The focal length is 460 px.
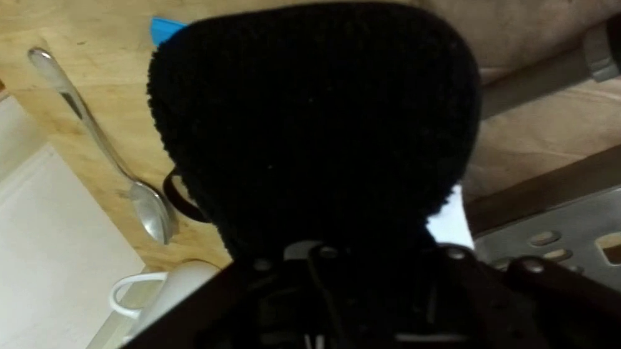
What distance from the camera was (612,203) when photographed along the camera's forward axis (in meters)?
0.226

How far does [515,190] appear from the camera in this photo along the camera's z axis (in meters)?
0.254

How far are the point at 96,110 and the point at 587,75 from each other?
1.059 feet

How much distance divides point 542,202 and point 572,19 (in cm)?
9.1

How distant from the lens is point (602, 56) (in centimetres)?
18.0

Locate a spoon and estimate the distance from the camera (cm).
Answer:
(95, 134), 36.6 cm

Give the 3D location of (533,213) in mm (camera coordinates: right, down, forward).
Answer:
(113, 20, 240)

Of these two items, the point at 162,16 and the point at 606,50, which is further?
the point at 162,16

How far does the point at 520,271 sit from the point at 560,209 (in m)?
0.131

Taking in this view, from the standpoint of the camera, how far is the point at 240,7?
0.244m

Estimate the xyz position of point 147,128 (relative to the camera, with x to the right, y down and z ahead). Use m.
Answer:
(-0.126, -0.035, 0.345)

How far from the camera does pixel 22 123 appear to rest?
1.597 m

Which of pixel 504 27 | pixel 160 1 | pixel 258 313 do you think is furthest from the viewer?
pixel 160 1

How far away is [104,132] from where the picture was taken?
37.1cm

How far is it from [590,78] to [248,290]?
16.2 centimetres

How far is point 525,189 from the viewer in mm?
250

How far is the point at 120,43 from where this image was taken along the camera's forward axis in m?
0.293

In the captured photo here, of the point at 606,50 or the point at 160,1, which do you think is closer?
the point at 606,50
